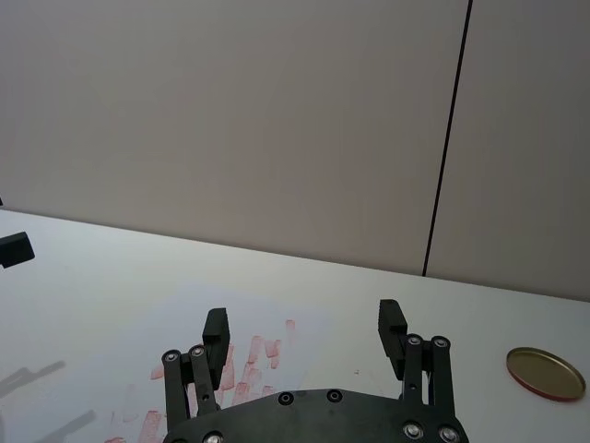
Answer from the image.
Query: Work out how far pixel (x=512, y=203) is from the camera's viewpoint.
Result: The camera is separated from pixel (x=512, y=203) by 44.7 centimetres.
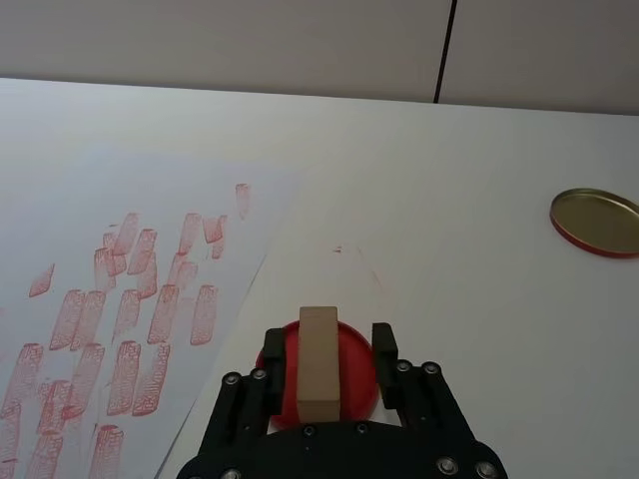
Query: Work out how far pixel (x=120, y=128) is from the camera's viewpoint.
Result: The camera is separated from pixel (x=120, y=128) by 37.4 centimetres.
